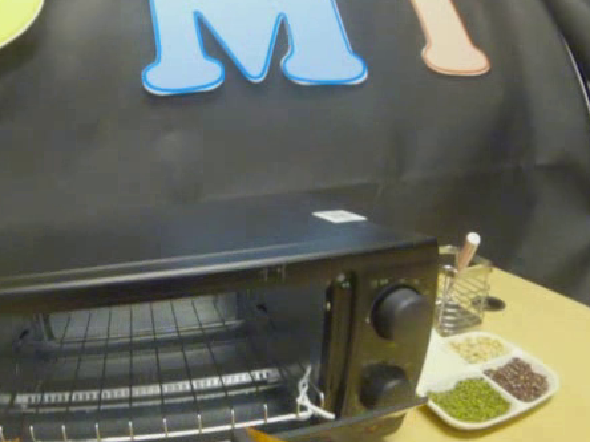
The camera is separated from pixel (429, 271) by 27.9 cm.
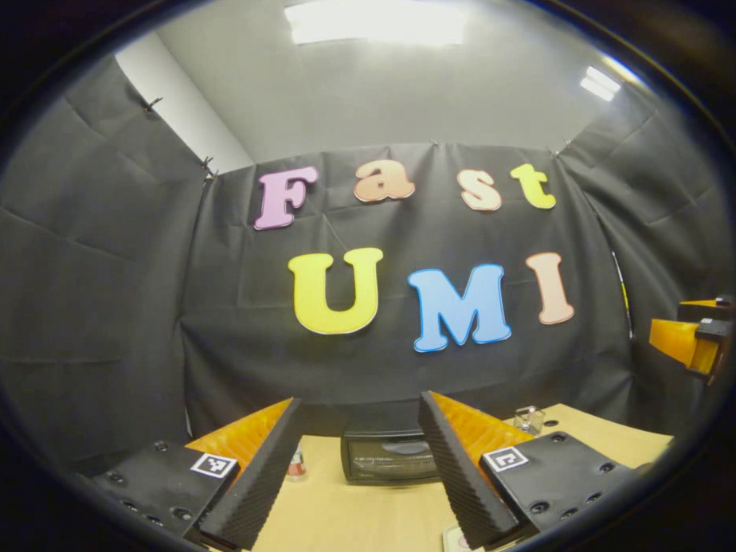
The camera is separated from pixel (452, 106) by 180.1 cm.
